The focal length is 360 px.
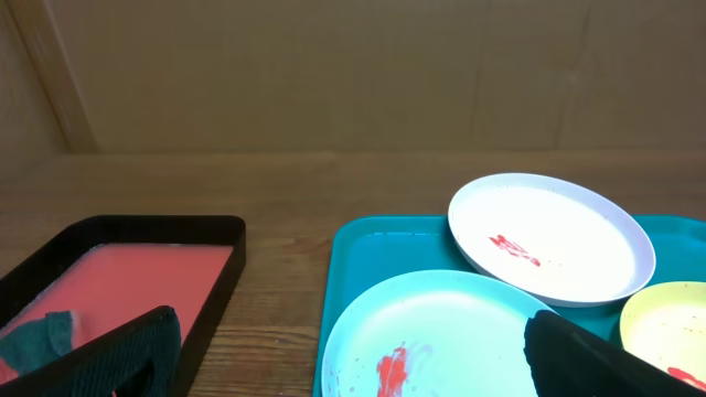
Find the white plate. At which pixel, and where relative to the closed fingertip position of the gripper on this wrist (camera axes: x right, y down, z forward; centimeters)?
(551, 236), offset (20.8, 0.5, 28.0)

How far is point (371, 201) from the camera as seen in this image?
18.58 inches

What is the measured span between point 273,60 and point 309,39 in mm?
67

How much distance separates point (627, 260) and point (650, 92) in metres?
0.373

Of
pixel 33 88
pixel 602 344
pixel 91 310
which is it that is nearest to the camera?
pixel 602 344

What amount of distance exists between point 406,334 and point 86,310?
0.278 meters

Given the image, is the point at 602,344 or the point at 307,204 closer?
the point at 602,344

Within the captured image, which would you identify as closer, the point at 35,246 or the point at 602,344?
the point at 602,344

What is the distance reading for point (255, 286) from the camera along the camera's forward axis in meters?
0.344

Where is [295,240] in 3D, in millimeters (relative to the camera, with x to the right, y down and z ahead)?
(-66, 46, 403)

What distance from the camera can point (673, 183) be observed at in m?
0.487

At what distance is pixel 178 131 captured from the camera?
24.81 inches

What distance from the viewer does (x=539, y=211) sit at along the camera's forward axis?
40.7cm

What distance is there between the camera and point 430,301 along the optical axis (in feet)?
1.009

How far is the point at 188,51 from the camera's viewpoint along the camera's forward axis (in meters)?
0.560

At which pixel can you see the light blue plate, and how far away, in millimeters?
[442, 338], 280 millimeters

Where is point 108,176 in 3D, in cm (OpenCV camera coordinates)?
(-38.7, -3.6, 56.1)

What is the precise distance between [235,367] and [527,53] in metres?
0.560

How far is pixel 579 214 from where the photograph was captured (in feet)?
1.283
